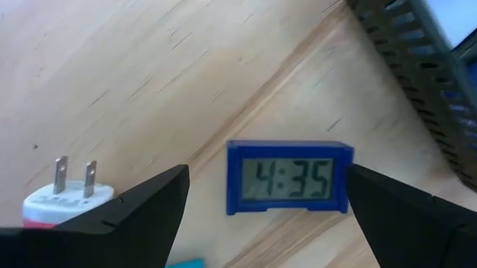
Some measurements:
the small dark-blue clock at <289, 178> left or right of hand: right
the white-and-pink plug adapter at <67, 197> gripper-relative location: left by 0.09 m; down by 0.01 m; back by 0.00 m
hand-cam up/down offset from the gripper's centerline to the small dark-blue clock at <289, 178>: down by 0.01 m
